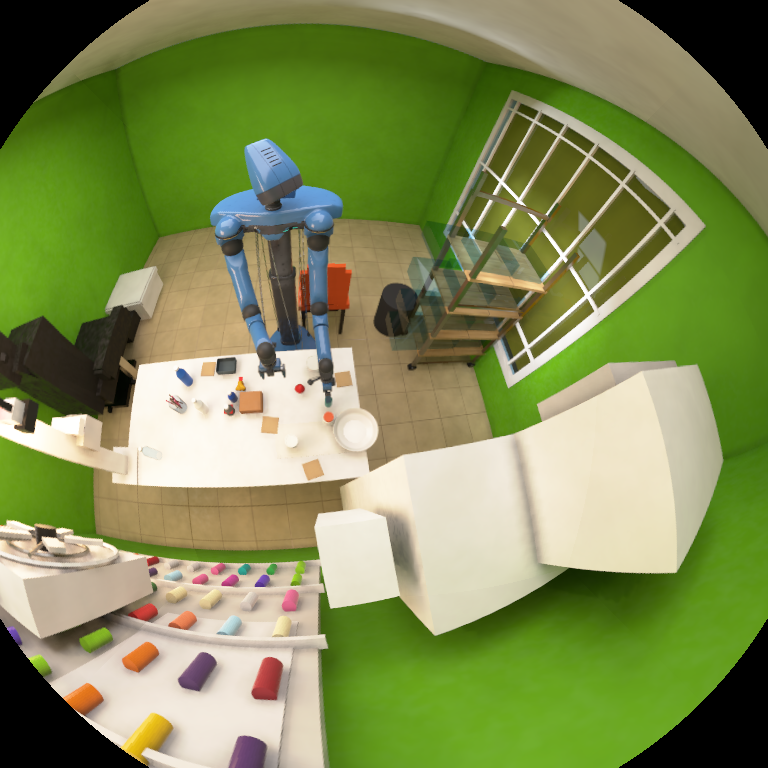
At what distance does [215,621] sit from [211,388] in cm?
138.8

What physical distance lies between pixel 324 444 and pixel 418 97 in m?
3.769

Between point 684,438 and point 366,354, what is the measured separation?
255.9cm

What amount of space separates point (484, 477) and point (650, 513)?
301mm

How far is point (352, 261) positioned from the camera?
124.83 inches

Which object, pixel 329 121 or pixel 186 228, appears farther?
pixel 186 228

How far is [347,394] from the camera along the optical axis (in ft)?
5.461

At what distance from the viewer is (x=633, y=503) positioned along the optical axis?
23.2 cm

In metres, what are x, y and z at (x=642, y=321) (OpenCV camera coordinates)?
(1.490, -0.360, 1.026)

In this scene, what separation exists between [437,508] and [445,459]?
87 mm

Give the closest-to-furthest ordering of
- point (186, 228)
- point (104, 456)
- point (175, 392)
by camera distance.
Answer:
point (104, 456), point (175, 392), point (186, 228)

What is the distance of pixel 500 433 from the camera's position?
2.490m

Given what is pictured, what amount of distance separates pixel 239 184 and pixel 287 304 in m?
2.556

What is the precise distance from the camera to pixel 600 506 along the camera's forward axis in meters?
0.287

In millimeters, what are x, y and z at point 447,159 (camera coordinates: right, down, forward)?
(853, -3015, 2695)

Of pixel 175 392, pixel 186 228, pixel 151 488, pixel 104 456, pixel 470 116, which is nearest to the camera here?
pixel 104 456

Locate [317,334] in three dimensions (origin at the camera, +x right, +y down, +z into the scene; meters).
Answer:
(-0.335, -0.250, 1.325)

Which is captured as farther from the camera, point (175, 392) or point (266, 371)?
point (175, 392)

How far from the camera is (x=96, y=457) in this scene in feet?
2.715

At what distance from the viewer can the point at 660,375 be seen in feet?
0.825

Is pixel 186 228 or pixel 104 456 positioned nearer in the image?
pixel 104 456

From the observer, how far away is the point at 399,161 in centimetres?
274.1

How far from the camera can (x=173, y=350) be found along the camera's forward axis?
87.21 inches
